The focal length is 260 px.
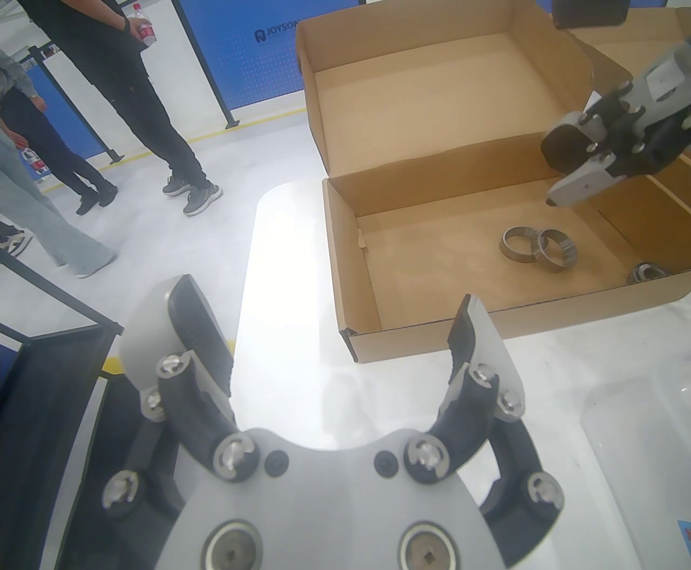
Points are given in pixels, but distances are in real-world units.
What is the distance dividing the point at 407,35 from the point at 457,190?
24.4cm

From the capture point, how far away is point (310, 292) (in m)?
0.31

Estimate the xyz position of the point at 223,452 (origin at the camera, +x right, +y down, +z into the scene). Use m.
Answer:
(-0.025, 0.038, 0.056)

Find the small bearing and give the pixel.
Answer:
(645,270)

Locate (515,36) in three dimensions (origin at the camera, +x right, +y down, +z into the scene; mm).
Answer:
(261, -360, 338)

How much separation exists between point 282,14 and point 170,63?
3.595 ft

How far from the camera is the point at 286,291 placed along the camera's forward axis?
0.32m

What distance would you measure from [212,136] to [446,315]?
3.16m

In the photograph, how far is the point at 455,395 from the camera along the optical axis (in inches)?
3.06

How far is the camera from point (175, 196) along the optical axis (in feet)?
6.52

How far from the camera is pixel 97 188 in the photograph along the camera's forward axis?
6.898ft

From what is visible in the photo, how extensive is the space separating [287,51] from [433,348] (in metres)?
2.92

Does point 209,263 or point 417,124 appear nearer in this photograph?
point 417,124

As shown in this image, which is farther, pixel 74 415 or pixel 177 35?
pixel 177 35

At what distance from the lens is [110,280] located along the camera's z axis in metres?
1.54

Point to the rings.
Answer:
(534, 248)

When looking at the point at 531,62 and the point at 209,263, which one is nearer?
the point at 531,62

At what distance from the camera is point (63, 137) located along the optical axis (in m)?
2.52

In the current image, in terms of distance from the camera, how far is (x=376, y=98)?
1.135 feet
